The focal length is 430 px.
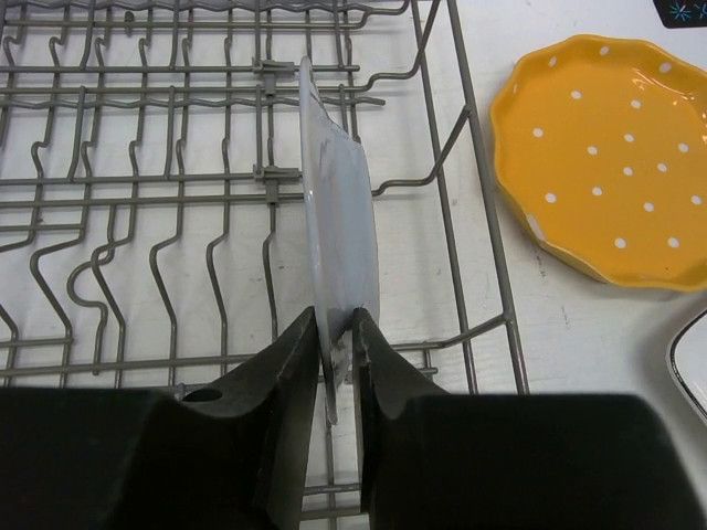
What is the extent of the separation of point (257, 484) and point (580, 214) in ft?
0.921

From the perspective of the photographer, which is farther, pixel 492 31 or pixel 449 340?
pixel 492 31

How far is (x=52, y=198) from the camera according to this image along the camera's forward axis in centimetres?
26.8

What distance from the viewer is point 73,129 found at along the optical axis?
0.284 metres

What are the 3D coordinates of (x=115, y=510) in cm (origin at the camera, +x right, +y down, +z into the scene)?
(-1.9, 1.9, 3.4)

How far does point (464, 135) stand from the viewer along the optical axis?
1.012ft

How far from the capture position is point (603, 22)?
1.160ft

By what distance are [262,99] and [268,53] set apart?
0.037m

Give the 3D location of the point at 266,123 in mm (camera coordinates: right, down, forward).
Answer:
(-60, -102, 296)

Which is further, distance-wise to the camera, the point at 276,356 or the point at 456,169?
the point at 456,169

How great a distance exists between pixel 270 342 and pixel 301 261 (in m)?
0.165

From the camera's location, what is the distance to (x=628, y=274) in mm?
272

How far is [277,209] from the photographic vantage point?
279mm

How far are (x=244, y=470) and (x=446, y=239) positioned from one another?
21.4 centimetres

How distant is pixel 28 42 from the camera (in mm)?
300

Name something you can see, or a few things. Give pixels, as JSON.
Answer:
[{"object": "pale blue plate", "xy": [337, 221]}]

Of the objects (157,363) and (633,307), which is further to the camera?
(633,307)

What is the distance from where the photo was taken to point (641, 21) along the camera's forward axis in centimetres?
35.7
